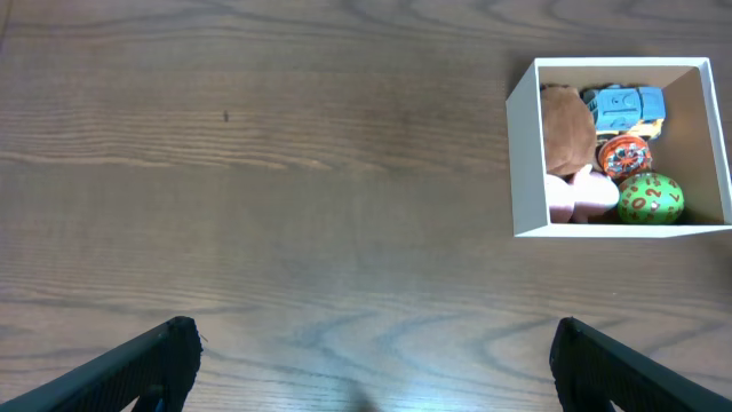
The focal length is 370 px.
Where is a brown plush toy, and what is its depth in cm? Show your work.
Position in the image: (570, 139)
Edges: (566, 87), (572, 173)
Size in pixels = sqrt((572 - 566)**2 + (173 - 87)**2) = 86 px
Actual size ~ 9.7 cm
Depth = focal length * actual size / size in pixels = 370 * 9.7 / 86 = 41.7 cm
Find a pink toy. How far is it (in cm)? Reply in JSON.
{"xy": [580, 199], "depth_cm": 43.1}
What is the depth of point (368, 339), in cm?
45.5
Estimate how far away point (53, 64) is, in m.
0.543
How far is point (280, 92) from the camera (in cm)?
52.0
